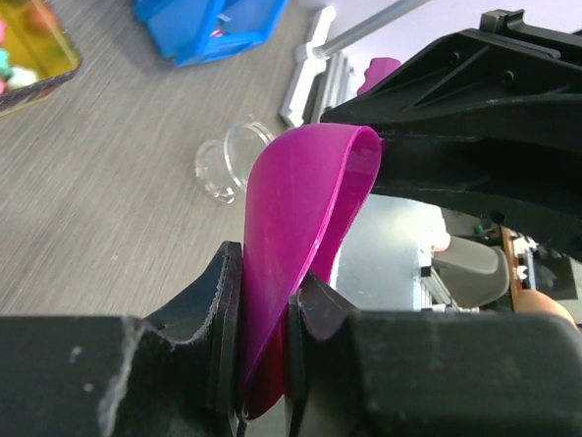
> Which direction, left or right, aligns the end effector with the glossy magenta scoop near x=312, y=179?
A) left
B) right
B
